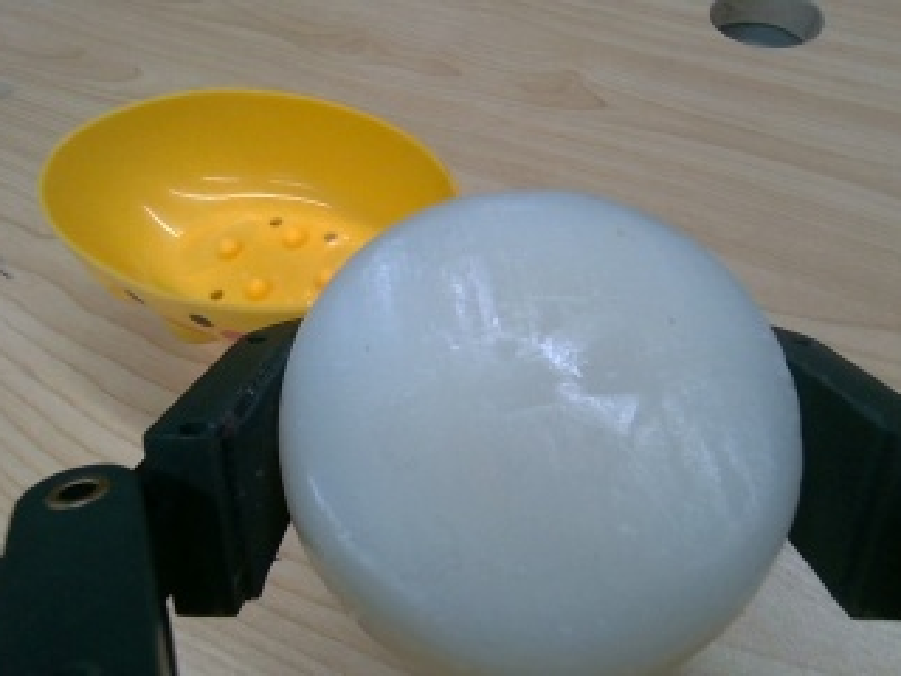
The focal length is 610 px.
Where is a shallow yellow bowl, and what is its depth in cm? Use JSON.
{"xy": [218, 192], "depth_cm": 20.1}
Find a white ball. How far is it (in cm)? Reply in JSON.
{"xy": [542, 437], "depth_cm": 6.7}
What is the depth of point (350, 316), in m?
0.075
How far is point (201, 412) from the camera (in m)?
0.070
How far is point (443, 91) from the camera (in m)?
0.269
